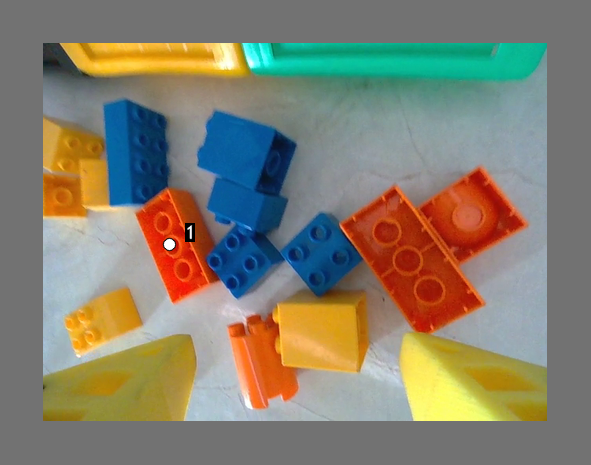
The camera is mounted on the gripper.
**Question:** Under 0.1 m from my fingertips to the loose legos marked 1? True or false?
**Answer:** False

